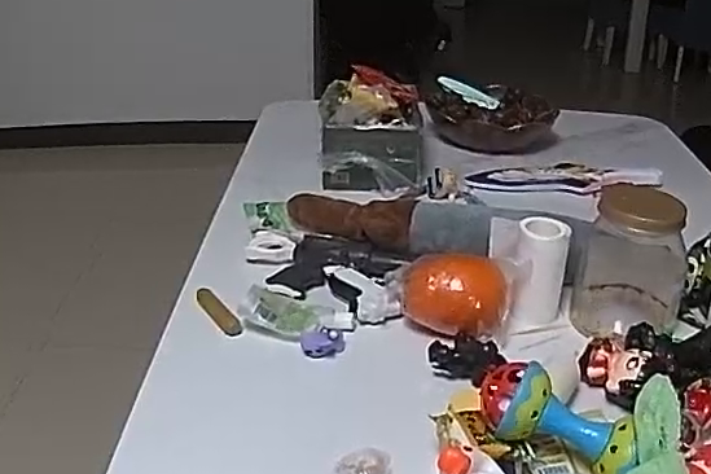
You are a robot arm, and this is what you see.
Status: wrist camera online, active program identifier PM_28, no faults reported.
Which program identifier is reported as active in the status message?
PM_28
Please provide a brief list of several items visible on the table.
Clear jar, white roll, bowl, box, wrapped orange object, colourful toys
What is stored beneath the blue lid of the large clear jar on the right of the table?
The lid of the clear jar is brown or gold rather than blue, and the jar appears to be mostly empty.
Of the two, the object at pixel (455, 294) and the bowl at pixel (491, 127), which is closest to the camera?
The object at pixel (455, 294)
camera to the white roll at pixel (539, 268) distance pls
31.3 inches
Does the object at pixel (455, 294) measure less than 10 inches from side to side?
Yes
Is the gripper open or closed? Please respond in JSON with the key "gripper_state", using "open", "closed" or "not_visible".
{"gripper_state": "not_visible"}
